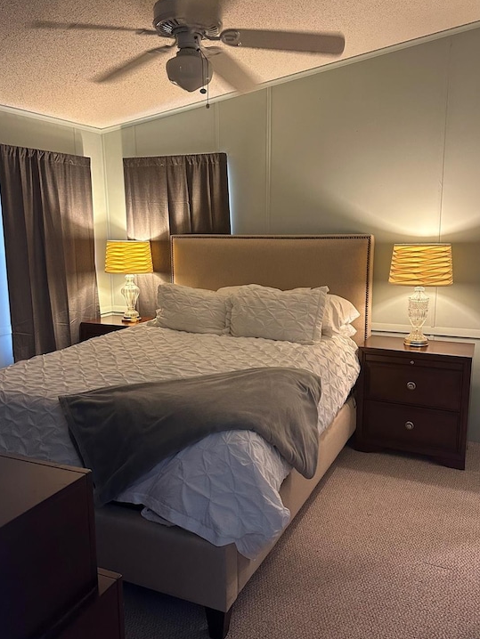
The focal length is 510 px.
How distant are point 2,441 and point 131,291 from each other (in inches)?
92.5

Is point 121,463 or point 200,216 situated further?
point 200,216

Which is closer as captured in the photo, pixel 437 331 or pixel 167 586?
pixel 167 586

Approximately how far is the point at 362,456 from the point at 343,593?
1332 mm

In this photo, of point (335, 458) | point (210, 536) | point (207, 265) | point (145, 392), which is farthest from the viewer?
point (207, 265)

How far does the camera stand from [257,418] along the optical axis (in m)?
2.03

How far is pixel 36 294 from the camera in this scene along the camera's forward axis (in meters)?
4.02

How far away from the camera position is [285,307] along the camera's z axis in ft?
11.2

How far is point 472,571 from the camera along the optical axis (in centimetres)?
223

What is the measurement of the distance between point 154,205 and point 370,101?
1.96 m

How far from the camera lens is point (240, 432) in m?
1.96

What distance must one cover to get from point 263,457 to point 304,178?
2.60 m

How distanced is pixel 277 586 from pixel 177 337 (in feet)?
5.77

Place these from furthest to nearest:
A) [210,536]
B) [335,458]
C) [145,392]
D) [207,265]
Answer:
[207,265] → [335,458] → [145,392] → [210,536]

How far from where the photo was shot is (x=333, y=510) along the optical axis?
273cm

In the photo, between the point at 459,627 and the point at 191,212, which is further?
the point at 191,212

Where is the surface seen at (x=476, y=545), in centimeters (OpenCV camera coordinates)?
(111, 106, 242)

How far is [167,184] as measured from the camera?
14.4 feet

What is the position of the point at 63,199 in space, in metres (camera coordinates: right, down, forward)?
(-1.46, -0.99, 4.22)

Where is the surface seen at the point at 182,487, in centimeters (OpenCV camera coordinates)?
(-21, 61, 187)

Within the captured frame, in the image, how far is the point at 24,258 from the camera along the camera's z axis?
12.8 feet

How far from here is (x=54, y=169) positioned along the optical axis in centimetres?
411

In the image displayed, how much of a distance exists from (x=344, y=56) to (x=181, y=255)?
195 centimetres
